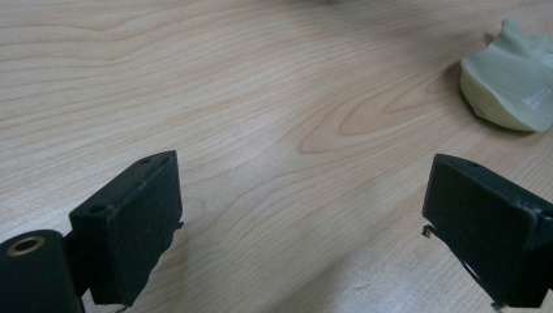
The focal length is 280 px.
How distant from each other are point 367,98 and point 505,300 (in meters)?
0.13

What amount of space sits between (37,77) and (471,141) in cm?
23.7

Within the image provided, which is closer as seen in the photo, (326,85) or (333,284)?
(333,284)

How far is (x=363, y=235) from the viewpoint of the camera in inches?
4.73

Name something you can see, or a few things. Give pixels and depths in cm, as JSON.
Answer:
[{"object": "flat sock", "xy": [511, 84], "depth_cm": 22.8}]

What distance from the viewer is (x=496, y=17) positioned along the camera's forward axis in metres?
0.31

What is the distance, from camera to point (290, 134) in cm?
14.3

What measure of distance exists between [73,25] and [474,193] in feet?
0.64

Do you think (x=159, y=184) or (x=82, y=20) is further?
(x=82, y=20)

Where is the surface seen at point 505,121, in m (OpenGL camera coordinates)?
(0.148, 0.022, -0.180)

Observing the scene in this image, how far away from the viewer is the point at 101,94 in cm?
13.0

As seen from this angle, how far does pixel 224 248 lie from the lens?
0.10 meters

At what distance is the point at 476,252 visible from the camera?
0.07m

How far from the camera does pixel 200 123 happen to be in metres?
0.13

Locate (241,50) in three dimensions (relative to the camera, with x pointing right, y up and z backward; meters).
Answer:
(-0.020, 0.065, -0.173)

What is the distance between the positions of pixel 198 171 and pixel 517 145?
202mm

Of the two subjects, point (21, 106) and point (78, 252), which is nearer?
point (78, 252)

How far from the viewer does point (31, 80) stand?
0.412 ft
